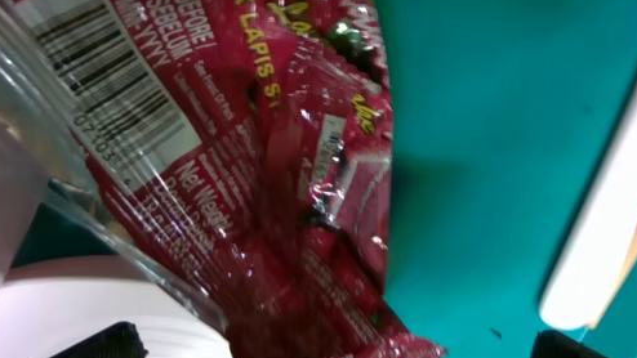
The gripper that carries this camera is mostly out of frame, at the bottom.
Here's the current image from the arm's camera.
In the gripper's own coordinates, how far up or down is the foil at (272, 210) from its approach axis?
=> Go 1.1 inches up.
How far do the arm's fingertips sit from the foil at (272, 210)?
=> 1.3 inches away.
